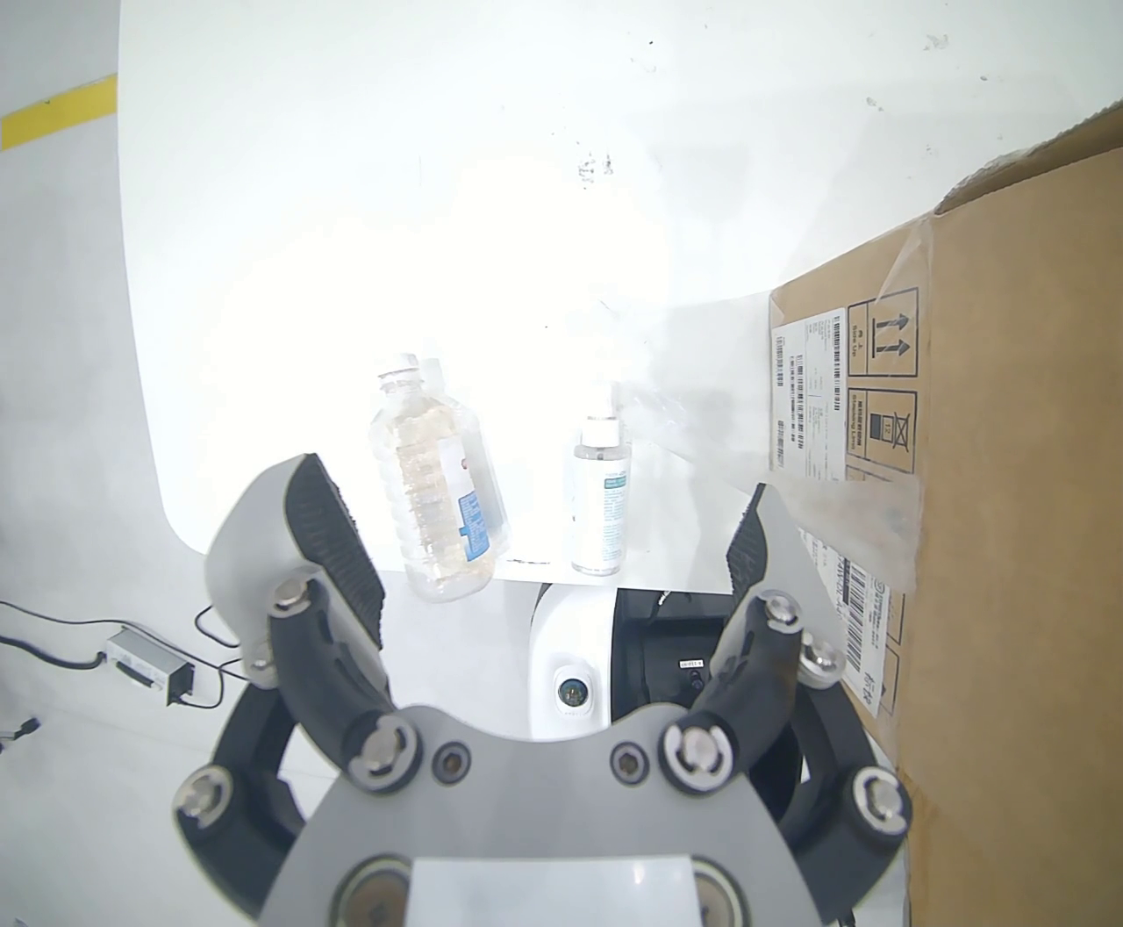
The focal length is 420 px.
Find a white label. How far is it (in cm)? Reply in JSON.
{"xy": [809, 381], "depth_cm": 23.2}
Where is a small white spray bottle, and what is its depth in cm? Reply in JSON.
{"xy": [602, 458], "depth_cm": 30.0}
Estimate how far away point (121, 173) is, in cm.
33.7
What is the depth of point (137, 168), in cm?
33.5
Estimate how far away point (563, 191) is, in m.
0.29
